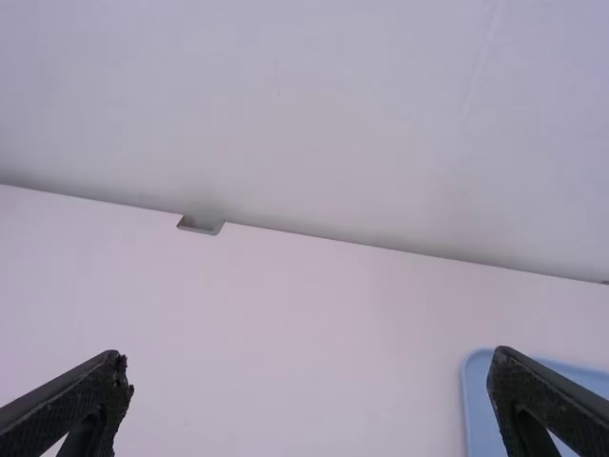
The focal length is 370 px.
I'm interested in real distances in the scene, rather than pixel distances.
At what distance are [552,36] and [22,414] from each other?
43.9cm

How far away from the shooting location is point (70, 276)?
0.467 m

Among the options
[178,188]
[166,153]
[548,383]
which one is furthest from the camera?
[178,188]

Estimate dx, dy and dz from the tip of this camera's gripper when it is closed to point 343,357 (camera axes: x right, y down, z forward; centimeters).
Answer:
(3.9, 9.7, 29.9)

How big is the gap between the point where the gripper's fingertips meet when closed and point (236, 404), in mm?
298

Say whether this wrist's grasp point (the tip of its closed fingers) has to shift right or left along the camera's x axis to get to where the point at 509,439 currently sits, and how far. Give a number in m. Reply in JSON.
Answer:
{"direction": "right", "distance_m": 0.046}

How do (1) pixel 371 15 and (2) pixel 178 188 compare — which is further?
(2) pixel 178 188

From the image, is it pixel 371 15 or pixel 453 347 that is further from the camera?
pixel 453 347

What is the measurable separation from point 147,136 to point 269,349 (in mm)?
332

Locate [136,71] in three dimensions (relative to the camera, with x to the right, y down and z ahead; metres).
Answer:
(-0.205, -0.195, 0.449)

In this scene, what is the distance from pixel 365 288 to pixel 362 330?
0.063 meters

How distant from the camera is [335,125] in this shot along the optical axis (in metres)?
0.439

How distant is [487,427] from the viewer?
0.342m

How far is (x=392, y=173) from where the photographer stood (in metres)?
0.465

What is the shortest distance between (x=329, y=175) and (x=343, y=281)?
0.137 meters

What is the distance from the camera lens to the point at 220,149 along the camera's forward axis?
49.8cm

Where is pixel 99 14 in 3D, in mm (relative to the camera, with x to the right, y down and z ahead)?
(-231, -244, 413)

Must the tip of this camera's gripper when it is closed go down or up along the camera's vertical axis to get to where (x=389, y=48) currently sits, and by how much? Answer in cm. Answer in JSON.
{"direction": "up", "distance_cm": 22.0}

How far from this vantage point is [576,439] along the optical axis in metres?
0.065

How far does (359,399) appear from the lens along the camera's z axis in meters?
0.362

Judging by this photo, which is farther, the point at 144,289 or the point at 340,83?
the point at 144,289

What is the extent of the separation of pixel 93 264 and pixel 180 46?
29.3 cm

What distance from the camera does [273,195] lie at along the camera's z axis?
20.85 inches

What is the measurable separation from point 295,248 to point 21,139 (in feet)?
1.492

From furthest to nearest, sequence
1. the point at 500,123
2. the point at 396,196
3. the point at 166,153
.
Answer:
the point at 166,153 > the point at 396,196 > the point at 500,123

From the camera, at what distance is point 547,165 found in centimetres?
41.4

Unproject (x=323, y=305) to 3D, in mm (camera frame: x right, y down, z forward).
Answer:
(21, 86, 444)
